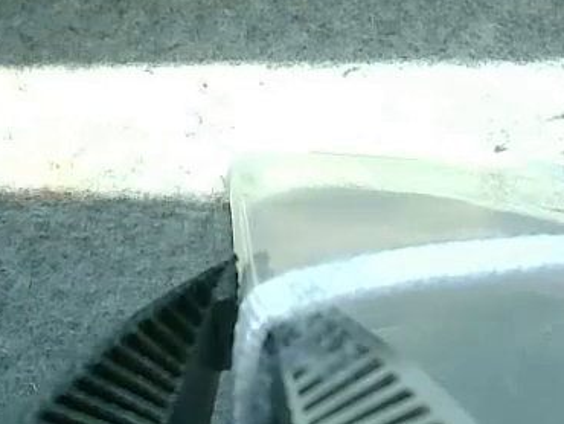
Query: which one is more distant the spot at pixel (84, 253) or the spot at pixel (89, 374)
A: the spot at pixel (89, 374)
B: the spot at pixel (84, 253)
Result: B: the spot at pixel (84, 253)
Query: What's the z-distance of the spot at pixel (272, 342) from the camera?
A: 59 millimeters
B: 109 millimeters
C: 17 millimeters
D: 32 millimeters
Result: B: 109 millimeters
Query: What depth does the camera see the spot at pixel (345, 331) at?
A: 111 millimeters
B: 59 millimeters
Result: A: 111 millimeters
Query: Please compute the straight-line distance between the spot at pixel (345, 331) and the spot at pixel (38, 325).
A: 114 millimeters
B: 202 millimeters
Result: B: 202 millimeters
